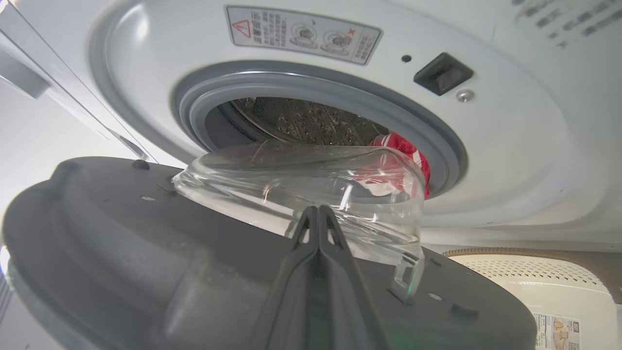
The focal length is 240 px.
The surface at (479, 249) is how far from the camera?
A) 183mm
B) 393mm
B)

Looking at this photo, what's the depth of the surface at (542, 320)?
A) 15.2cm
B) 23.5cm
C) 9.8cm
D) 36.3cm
D)

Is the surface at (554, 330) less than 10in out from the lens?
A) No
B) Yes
A)

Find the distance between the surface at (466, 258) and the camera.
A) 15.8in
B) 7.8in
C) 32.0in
A)

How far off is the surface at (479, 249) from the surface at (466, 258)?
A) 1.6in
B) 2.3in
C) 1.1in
C)

